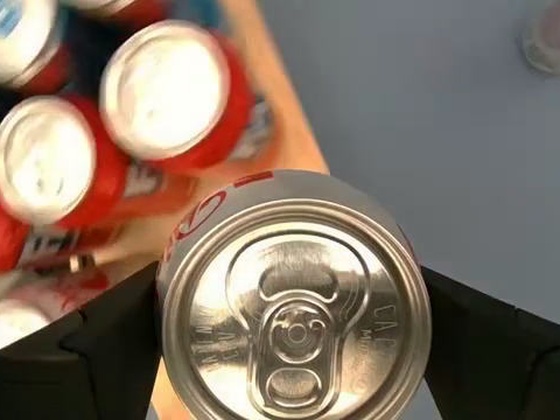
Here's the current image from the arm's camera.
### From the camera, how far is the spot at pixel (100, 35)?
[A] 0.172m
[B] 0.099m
[A] 0.172m

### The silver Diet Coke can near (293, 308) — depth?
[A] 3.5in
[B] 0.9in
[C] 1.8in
[A] 3.5in

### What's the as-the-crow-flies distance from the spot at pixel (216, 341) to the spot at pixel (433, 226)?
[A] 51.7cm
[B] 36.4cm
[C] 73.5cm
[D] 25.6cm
[B] 36.4cm

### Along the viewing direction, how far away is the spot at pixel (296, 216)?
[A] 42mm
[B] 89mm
[B] 89mm

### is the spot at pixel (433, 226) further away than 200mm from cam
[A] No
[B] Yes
[B] Yes

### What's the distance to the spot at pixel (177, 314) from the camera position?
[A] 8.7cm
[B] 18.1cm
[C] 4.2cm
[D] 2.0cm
[A] 8.7cm

